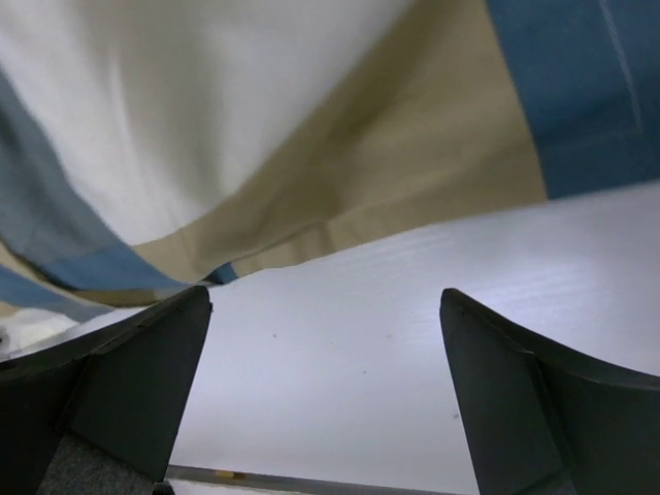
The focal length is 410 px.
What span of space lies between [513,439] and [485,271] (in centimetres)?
12.8

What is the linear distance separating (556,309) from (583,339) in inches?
0.73

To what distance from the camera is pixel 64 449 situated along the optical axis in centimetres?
7.2

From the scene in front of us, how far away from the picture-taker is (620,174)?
0.534 ft

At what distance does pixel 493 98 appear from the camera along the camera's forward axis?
0.572 ft

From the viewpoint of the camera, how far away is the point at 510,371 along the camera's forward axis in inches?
3.46

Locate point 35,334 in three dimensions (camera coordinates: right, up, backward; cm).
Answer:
(-37.2, -11.0, -48.9)

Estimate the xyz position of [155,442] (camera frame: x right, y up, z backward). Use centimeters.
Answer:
(-4.9, -5.3, -10.7)

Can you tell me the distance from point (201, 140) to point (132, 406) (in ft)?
0.358

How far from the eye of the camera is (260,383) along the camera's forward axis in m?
0.343

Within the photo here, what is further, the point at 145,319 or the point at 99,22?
the point at 99,22

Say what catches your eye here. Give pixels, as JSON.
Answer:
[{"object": "pillowcase", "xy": [310, 155]}]

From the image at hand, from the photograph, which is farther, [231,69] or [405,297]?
[405,297]

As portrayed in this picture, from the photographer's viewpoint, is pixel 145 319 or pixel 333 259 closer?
pixel 145 319

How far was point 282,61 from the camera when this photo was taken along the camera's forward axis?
0.160 m

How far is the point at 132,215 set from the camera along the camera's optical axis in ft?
0.583

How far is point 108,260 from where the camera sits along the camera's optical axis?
0.210m

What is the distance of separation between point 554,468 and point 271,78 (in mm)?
155
